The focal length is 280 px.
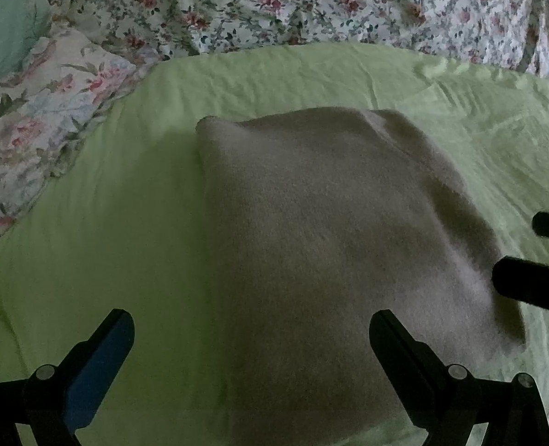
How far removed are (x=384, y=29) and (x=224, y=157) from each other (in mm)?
468

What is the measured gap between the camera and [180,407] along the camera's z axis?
162 millimetres

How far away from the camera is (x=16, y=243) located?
0.838 ft

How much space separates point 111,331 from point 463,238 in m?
0.217

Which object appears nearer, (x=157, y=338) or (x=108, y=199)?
(x=157, y=338)

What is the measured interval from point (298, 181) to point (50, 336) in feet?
0.848

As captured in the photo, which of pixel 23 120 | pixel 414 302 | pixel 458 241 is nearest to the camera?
pixel 414 302

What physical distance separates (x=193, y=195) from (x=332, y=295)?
7.27 inches

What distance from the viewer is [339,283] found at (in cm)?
15.7

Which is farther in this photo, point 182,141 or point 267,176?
point 182,141

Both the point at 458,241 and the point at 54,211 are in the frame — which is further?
the point at 54,211

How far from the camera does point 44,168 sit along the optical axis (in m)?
0.312

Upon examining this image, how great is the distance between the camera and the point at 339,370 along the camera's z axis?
0.439ft

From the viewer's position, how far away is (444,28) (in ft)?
1.353

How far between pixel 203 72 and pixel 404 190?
1.233 feet

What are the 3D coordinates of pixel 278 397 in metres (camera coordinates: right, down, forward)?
(0.003, 0.090, 0.129)

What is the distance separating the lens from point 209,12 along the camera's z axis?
0.393 m

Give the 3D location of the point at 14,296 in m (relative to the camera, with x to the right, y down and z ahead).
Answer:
(-0.279, 0.079, 0.206)

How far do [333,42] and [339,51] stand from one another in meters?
0.039

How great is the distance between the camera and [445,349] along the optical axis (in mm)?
143

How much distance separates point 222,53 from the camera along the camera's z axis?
1.487 feet

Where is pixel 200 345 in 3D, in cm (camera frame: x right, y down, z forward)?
(-5.3, 9.0, 19.2)

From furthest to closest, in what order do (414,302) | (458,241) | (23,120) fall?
(23,120) → (458,241) → (414,302)
